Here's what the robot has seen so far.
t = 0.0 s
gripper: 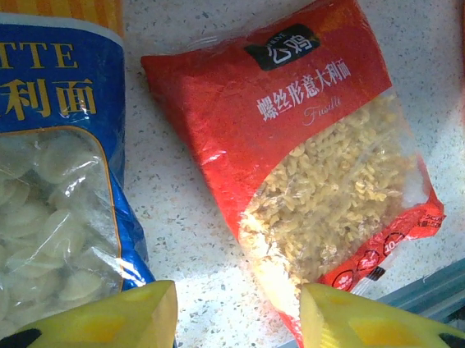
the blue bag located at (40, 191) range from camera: 14.7 centimetres.
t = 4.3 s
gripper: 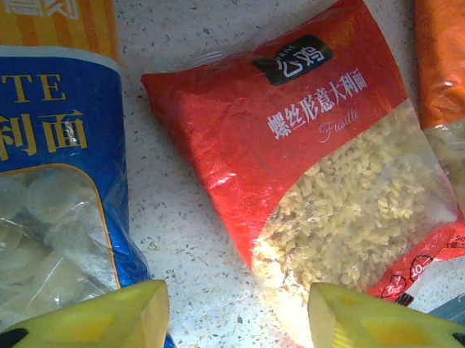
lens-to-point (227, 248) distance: 20.9 centimetres.
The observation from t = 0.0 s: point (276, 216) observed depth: 20.3 centimetres.
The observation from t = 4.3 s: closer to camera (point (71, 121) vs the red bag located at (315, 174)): Point (71, 121).
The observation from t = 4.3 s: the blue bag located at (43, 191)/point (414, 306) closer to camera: The blue bag located at (43, 191).
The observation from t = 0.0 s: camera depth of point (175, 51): 21.4 centimetres.
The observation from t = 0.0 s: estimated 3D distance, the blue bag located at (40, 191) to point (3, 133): 3.1 centimetres.
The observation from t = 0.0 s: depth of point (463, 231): 34.3 centimetres.
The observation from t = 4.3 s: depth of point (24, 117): 12.0 centimetres.
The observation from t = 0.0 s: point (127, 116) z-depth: 20.1 centimetres.
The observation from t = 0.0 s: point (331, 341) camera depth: 6.3 centimetres.
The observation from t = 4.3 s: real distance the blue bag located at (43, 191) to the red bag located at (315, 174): 13.8 centimetres.
